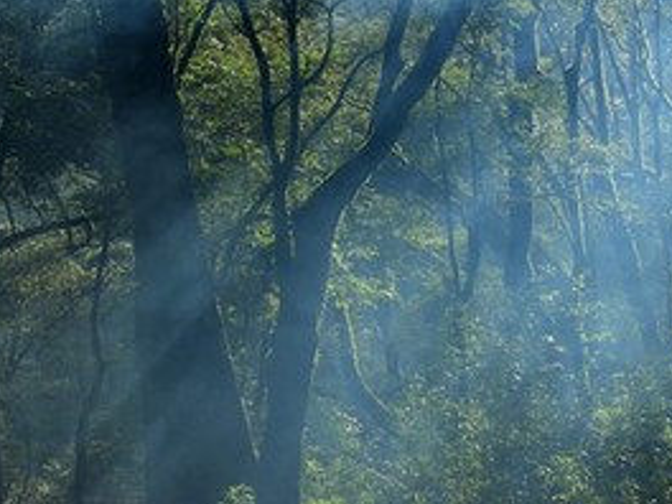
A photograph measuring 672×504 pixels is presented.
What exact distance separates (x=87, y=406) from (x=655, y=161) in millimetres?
13581

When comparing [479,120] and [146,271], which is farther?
[479,120]

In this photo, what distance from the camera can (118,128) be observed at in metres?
20.3

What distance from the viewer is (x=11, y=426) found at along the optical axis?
3904 centimetres

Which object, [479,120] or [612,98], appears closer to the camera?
[479,120]

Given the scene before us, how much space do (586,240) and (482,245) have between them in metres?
4.25

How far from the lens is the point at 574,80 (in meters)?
30.9

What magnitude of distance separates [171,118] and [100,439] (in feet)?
57.3

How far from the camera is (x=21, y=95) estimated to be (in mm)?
25951

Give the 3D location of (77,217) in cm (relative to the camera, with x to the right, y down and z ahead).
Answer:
(-492, -65, 2951)

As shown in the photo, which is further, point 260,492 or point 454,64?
point 454,64

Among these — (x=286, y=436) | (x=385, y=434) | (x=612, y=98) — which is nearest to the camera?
(x=286, y=436)

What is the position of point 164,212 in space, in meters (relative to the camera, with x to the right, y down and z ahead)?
(-2.22, -0.51, 20.11)

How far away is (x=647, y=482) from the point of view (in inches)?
692

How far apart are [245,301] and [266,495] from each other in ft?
41.9

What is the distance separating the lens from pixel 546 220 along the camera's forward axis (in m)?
43.4

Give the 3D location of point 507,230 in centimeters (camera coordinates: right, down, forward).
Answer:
(364, -47, 3357)

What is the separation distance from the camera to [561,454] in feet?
58.5

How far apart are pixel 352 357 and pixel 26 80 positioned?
9439mm

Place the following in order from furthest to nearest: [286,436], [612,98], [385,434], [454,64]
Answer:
[612,98] > [454,64] > [385,434] > [286,436]

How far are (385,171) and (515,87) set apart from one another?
4.75 meters

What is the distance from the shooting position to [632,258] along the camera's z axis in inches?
1296

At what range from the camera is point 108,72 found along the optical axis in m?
20.4
